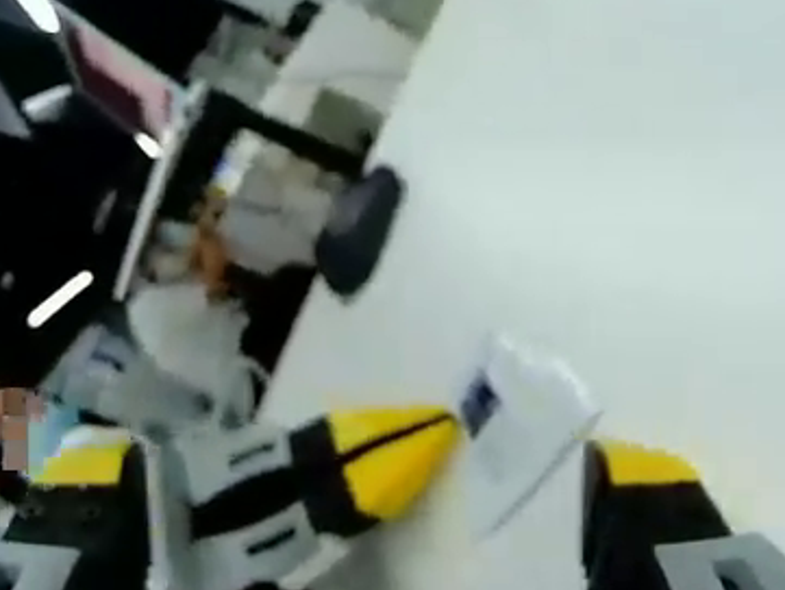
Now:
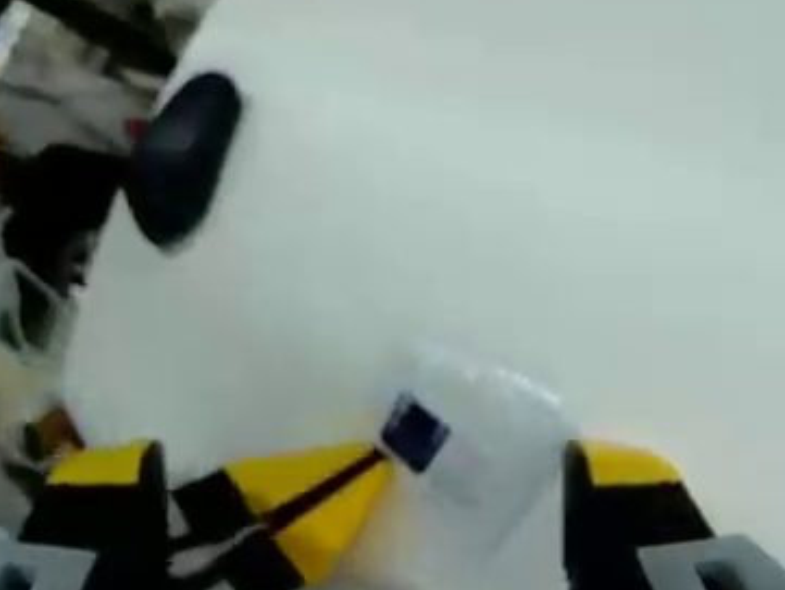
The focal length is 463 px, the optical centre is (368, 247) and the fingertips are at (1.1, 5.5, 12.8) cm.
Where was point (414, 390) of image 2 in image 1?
[486, 369]
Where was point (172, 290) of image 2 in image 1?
[348, 331]
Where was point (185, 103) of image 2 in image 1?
[356, 189]
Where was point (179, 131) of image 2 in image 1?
[351, 210]
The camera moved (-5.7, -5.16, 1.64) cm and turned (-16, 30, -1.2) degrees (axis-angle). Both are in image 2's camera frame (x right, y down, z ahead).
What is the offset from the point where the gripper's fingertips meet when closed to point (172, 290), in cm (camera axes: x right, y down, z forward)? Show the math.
Match in image 1: (348, 331)
Lens distortion: too large to triangulate
Depth by eye ~ 25.2 cm
Right of the camera ~ -11.4 cm
Down from the camera ~ 2.5 cm
Offset = (right, down, depth) - fingertips = (-11.4, 2.5, 25.2) - (1.1, 5.5, 12.8) = (-12.5, -3.0, 12.4) cm
Is that point where the fingertips would close? no
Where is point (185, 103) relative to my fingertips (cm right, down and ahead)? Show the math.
Match in image 1: (356, 189)
Lens distortion: too large to triangulate
Depth by eye ~ 26.4 cm
Right of the camera ~ -11.4 cm
Down from the camera ~ -9.0 cm
Offset = (right, down, depth) - fingertips = (-11.4, -9.0, 26.4) - (1.1, 5.5, 12.8) = (-12.5, -14.5, 13.6) cm
Is that point where the fingertips would close? no
